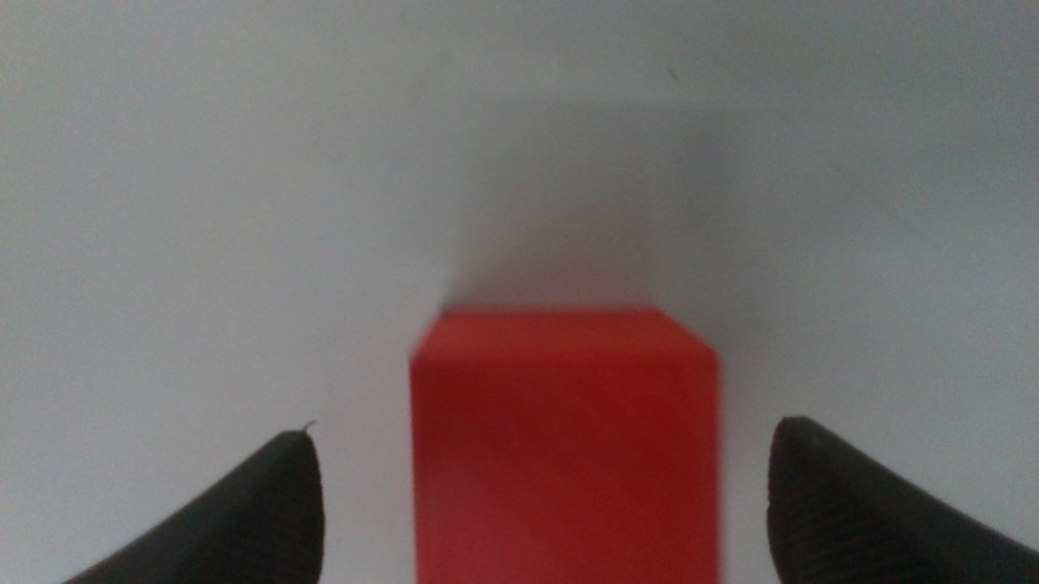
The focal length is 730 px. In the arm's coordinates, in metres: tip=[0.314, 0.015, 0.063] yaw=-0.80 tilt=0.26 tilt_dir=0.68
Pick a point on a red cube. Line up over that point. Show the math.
Red cube: pixel (564, 446)
Spot straight below the gripper: (550, 472)
Error right in the image ≈ 0.003 m
Error up in the image ≈ 0.004 m
Image right, in the arm's axes = (cos(yaw), sin(yaw)) = (cos(-0.80), sin(-0.80)) = (0.697, -0.717)
Image up, in the arm's axes = (-sin(yaw), cos(yaw)) = (0.717, 0.697)
Move = error right × image right + error up × image up = 0.003 × (0.697, -0.717) + 0.004 × (0.717, 0.697) = (0.005, 0.001) m
Goal = tip + move = (0.314, 0.015) + (0.005, 0.001) = (0.319, 0.016) m
Length of the move = √(0.005² + 0.001²) = 0.005 m
Already lined up (within 0.02 m)? 0.005 < 0.02, so yes
